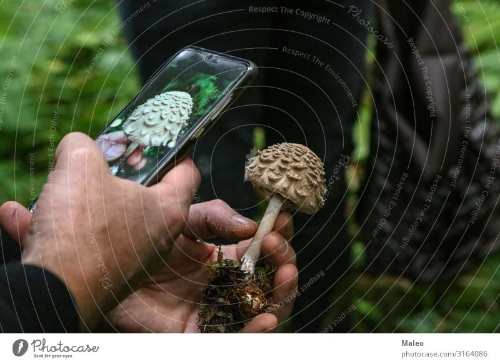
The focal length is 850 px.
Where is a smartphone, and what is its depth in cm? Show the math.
Location: (171, 114)
Edges: (32, 211), (237, 57)
Span in pixels = √((237 − 32)² + (211 − 57)²) = 256 px
Physical span ≈ 15.5 cm
Distance from the camera = focal length × physical span ÷ span in pixels = 850 × 15.5 ÷ 256 = 51.5 cm
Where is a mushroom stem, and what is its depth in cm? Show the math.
Location: (261, 234)
Edges: (244, 271), (279, 197)
Span in pixels = √((279 − 244)² + (271 − 197)²) = 82 px
Physical span ≈ 5.0 cm
Distance from the camera = focal length × physical span ÷ span in pixels = 850 × 5.0 ÷ 82 = 51.8 cm
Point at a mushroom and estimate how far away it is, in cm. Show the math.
Location: (283, 187)
Edges: (245, 271), (303, 146)
Span in pixels = √((303 − 245)² + (271 − 146)²) = 138 px
Physical span ≈ 8.2 cm
Distance from the camera = focal length × physical span ÷ span in pixels = 850 × 8.2 ÷ 138 = 50.5 cm
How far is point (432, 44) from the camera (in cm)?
57.4
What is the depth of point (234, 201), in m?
0.56
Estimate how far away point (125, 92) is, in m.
0.54
